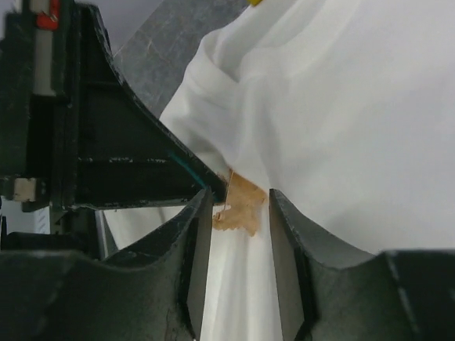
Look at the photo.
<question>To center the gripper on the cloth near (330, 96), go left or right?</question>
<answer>right</answer>
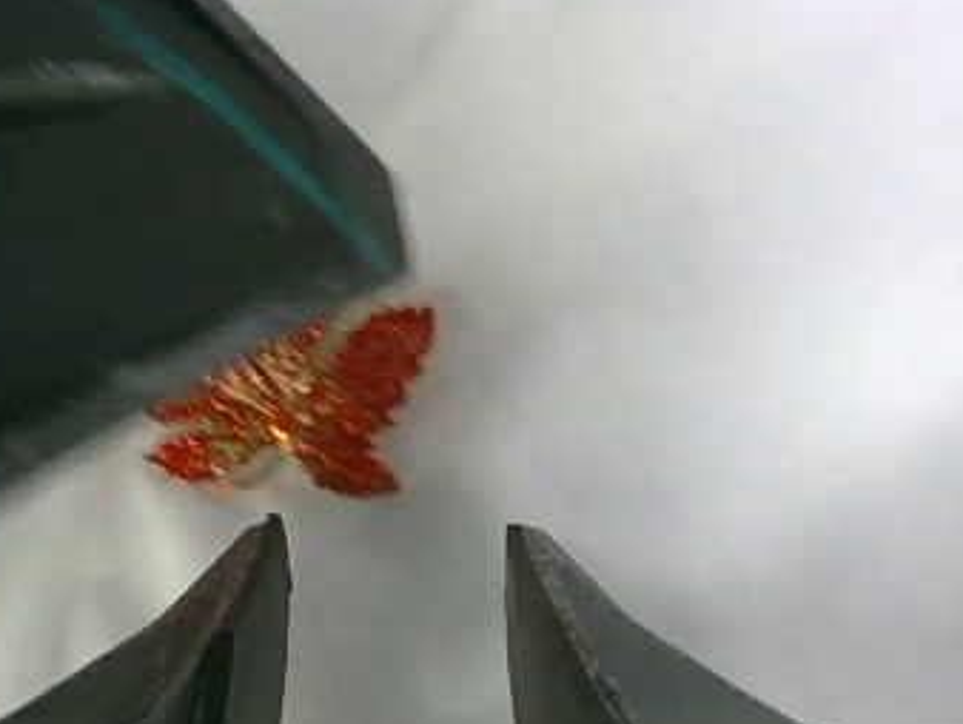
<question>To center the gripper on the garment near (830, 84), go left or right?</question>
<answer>right</answer>
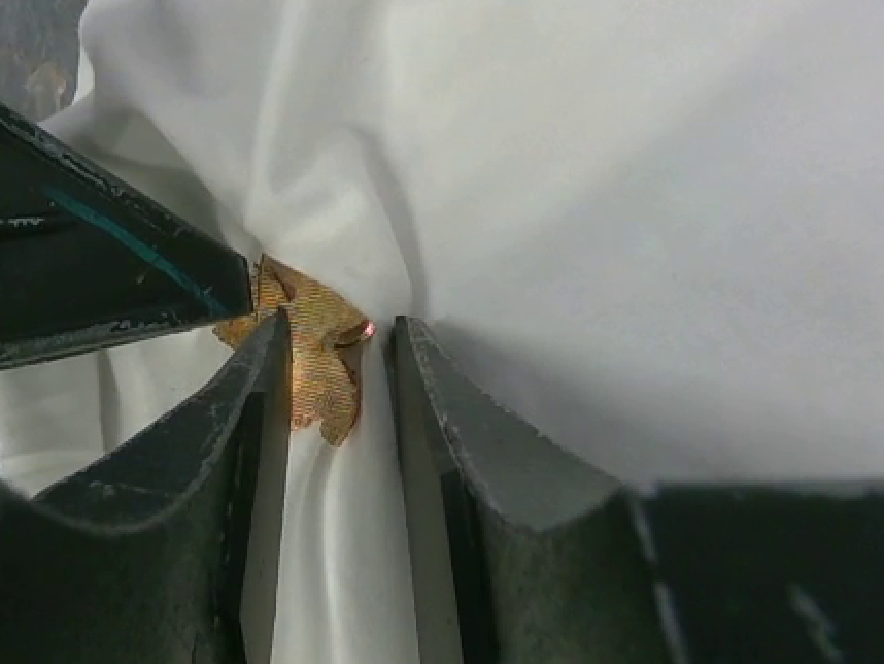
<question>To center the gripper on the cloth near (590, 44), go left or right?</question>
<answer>right</answer>
